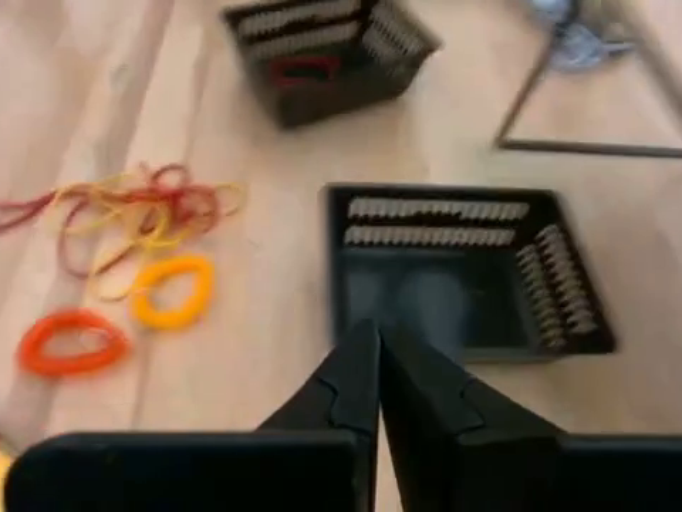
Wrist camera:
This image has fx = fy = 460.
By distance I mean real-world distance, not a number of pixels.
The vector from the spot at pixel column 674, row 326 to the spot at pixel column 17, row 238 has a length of 0.45m.
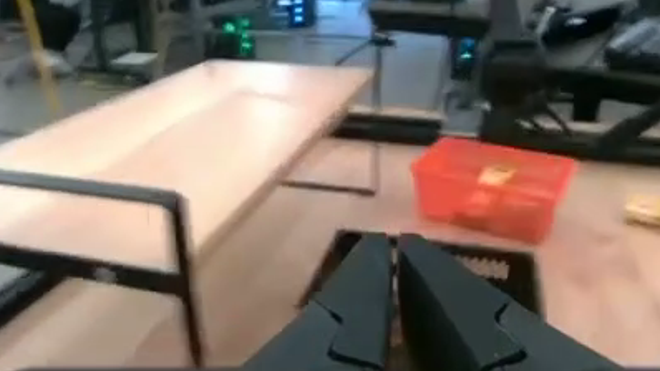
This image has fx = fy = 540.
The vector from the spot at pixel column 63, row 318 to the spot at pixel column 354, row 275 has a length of 0.42m.
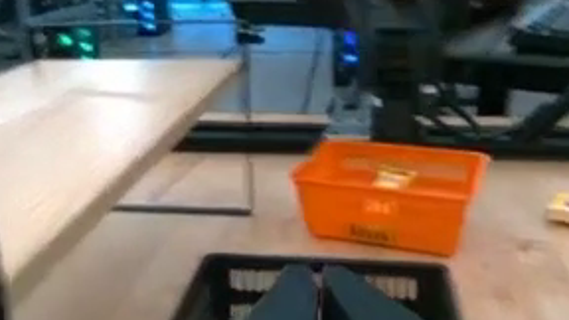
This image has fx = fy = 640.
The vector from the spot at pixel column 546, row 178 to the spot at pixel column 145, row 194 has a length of 0.43m.
